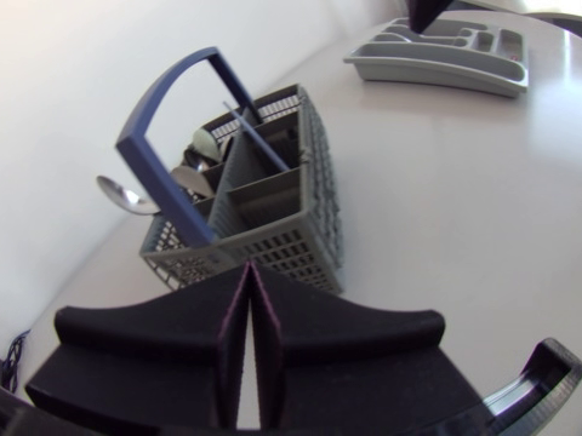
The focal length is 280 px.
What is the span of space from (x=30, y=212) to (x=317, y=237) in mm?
600

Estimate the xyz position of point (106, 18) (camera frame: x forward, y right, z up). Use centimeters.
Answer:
(36.5, -37.5, 42.2)

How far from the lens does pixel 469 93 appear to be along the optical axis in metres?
0.34

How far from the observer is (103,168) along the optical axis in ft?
1.59

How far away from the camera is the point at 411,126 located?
0.35 metres

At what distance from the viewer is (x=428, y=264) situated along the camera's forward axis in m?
0.23

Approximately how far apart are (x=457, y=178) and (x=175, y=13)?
648mm

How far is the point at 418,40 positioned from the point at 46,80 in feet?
2.69

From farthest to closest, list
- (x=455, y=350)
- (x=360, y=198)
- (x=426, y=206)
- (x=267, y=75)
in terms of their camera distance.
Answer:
(x=267, y=75), (x=360, y=198), (x=426, y=206), (x=455, y=350)

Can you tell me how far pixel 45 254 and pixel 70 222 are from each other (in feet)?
0.36

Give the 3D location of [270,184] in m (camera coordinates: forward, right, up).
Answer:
(0.230, -0.017, 0.028)

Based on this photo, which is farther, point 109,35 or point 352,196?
point 109,35

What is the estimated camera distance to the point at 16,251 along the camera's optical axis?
1.240 ft

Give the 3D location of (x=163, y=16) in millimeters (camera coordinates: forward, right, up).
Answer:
(447, -273, 458)

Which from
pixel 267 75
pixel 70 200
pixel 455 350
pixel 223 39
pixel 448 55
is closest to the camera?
pixel 455 350

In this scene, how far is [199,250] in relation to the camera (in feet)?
0.60

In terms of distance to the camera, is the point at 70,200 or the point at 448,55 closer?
the point at 448,55

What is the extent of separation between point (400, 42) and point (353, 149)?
279 millimetres

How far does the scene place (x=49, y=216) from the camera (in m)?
0.42

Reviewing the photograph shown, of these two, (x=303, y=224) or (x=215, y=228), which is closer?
(x=303, y=224)

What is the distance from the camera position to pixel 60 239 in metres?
0.45

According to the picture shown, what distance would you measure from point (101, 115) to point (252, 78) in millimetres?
402

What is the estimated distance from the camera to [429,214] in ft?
0.84
